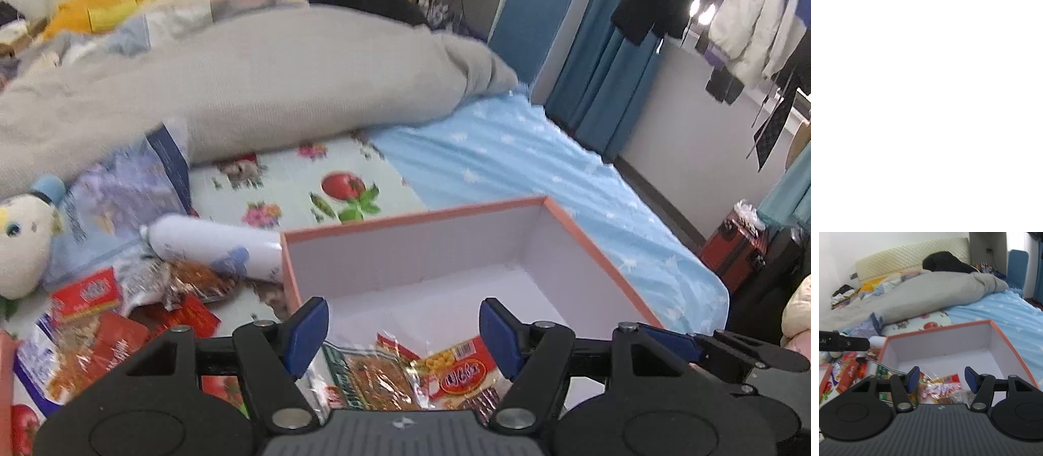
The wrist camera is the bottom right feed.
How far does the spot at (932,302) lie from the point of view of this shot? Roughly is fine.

0.66 m

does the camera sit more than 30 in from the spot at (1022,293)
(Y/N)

Y

